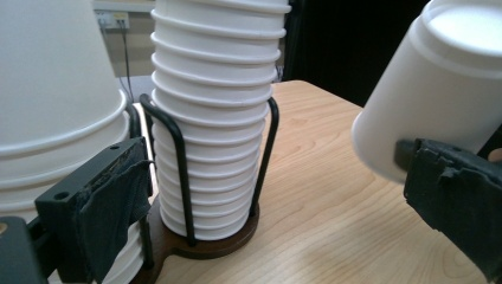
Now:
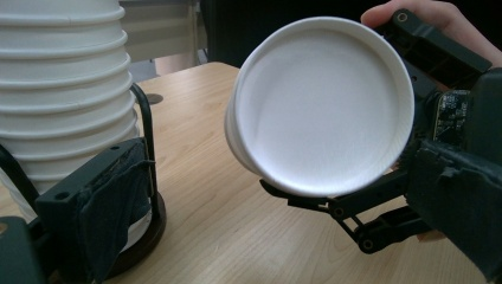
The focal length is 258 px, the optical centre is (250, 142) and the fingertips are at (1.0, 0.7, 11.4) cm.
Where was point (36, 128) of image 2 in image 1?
[206, 117]
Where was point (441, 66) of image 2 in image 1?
out of view
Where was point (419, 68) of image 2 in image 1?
out of view
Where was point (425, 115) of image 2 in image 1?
out of view
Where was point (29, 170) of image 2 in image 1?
[188, 151]
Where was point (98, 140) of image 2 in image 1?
[241, 135]
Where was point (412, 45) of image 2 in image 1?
out of view
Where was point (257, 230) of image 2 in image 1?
[349, 248]
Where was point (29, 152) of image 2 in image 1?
[194, 135]
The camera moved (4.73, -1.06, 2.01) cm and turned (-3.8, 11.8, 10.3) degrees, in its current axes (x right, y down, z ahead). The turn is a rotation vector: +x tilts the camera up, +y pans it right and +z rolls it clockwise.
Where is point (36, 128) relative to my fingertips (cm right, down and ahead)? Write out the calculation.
Match in image 1: (206, 117)
Lens distortion: small
Corrected for the turn = (206, 117) rotated by (3.8, -11.8, -10.3) degrees = (142, 111)
Shift in x = 142 - 36 = 106 px
Pixels from centre = 142 - 250 = -108 px
Depth = (focal length * move right - pixels from centre * move ahead) / shift = (258 * 4.73 - (-108) * 2.01) / 106 = (1220.34 - (-217.08)) / 106 = 1437.42 / 106 = 13.6 cm
Right of the camera ≈ -11.5 cm
Down from the camera ≈ -0.7 cm
Offset = (right, down, depth) - fingertips = (-11.5, -0.7, 13.6) - (1.0, 0.7, 11.4) = (-12.5, -1.4, 2.2) cm
Between the fingers? no
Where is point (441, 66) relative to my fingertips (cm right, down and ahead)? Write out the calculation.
Match in image 1: out of view, so can't triangulate
Depth ≈ 13.3 cm
Right of the camera = (x - centre x) * depth / focal length = (441 - 250) * 13.3 / 258 = 9.8 cm
Down from the camera = (y - centre y) * depth / focal length = (66 - 142) * 13.3 / 258 = -3.9 cm
Offset = (right, down, depth) - fingertips = (9.8, -3.9, 13.3) - (1.0, 0.7, 11.4) = (8.8, -4.6, 1.9) cm
Between the fingers? no
